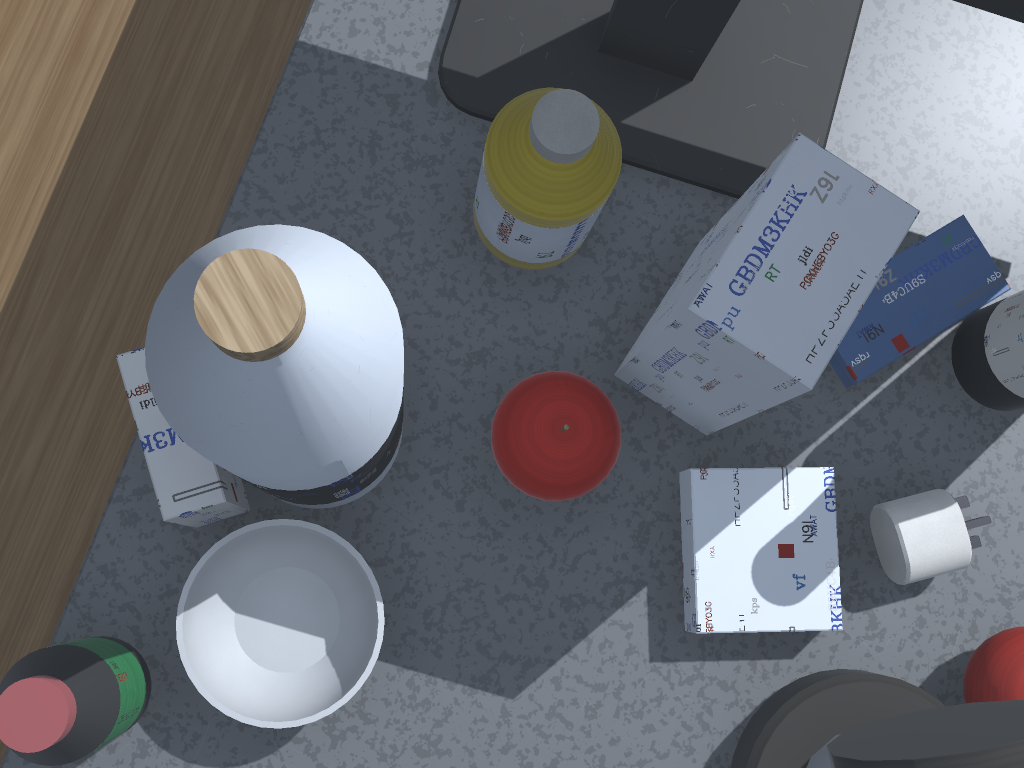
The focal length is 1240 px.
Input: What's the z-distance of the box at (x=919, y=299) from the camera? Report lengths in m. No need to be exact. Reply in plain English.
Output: I'd estimate 0.67 m.
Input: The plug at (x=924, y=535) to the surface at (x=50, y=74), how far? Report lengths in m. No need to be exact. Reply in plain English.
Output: approx 0.69 m
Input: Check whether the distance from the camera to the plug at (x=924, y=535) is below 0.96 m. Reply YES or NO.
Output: YES.
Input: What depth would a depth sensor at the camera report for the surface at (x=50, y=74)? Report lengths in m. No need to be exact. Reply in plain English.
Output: Looks like 0.92 m.
